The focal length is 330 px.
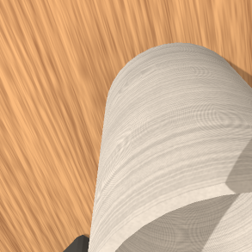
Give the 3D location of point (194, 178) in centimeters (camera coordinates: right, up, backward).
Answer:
(1.4, -1.1, -6.8)

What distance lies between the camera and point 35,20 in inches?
6.25

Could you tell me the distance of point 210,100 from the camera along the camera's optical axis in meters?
0.099

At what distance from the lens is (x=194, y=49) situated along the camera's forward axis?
0.153 m

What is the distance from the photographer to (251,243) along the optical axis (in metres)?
0.129

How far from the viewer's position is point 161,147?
83 millimetres

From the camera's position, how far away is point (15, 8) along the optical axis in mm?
156

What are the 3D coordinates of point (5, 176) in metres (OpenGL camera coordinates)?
(-0.073, -0.031, -0.200)

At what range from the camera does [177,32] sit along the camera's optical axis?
0.529 feet

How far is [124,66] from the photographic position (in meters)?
0.167
